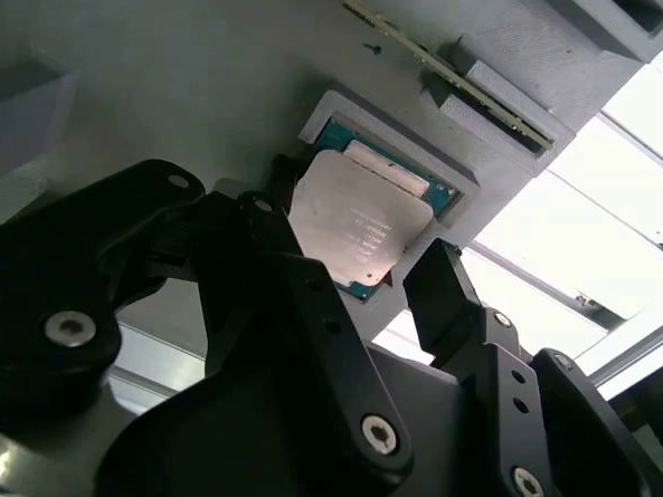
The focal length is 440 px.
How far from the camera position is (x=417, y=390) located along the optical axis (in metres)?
0.09

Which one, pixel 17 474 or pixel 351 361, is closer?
pixel 17 474

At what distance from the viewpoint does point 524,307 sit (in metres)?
0.19

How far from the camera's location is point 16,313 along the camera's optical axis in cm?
6.2

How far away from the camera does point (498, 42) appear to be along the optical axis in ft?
0.41

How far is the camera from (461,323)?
120 millimetres

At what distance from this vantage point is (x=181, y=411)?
6.5cm

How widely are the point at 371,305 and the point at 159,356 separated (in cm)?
11.0

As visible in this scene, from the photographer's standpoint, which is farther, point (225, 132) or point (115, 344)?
point (225, 132)

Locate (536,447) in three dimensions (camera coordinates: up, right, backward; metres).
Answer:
(-0.035, 0.036, -0.077)

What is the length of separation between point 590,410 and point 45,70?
17.5 centimetres

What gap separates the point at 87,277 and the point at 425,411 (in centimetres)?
6.4

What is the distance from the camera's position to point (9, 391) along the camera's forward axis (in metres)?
0.06

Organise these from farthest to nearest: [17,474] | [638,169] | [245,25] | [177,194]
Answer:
1. [638,169]
2. [245,25]
3. [177,194]
4. [17,474]

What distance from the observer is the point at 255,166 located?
151 millimetres

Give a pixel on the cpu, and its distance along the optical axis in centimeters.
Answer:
[360,228], 14.5 centimeters

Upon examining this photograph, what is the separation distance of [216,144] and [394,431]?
11.2 centimetres

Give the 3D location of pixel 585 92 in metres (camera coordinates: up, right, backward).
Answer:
(0.047, 0.076, -0.130)
